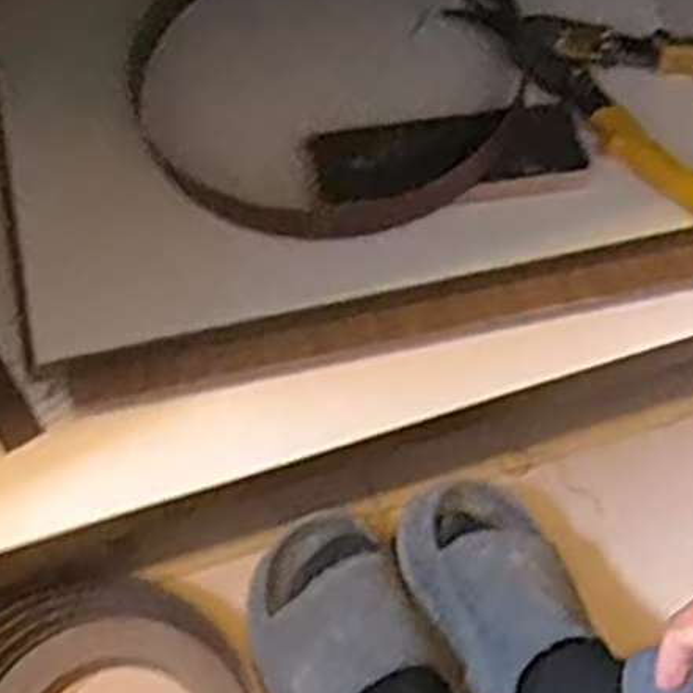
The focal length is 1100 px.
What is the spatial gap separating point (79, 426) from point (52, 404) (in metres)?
0.02

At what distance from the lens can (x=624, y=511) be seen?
806 millimetres

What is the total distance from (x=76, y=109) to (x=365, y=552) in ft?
1.16

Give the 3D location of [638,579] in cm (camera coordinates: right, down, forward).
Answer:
(21.1, 16.8, 78.2)

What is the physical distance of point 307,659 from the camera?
26.65 inches

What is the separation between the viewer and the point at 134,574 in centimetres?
74.2

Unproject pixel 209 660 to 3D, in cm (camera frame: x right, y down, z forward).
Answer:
(-8.9, 20.5, 70.8)

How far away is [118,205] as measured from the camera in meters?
0.73

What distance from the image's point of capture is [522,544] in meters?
0.71

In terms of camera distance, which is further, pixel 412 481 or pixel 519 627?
pixel 412 481

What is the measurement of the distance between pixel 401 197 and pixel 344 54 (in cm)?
14.1

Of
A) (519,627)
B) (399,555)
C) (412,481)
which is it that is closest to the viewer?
(519,627)

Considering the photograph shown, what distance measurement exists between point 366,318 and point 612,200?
17.7cm

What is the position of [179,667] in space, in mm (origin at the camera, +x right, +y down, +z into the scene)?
(-108, 208, 706)

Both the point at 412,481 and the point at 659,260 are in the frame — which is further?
the point at 412,481

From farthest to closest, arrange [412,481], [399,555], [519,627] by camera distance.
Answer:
[412,481]
[399,555]
[519,627]

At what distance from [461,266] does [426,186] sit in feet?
0.19

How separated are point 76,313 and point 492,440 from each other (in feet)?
1.05

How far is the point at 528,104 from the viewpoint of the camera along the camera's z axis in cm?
74.6

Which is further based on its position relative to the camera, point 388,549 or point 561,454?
point 561,454

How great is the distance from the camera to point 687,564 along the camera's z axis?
78.6 centimetres

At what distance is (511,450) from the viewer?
825 mm

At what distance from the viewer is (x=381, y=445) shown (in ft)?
2.24
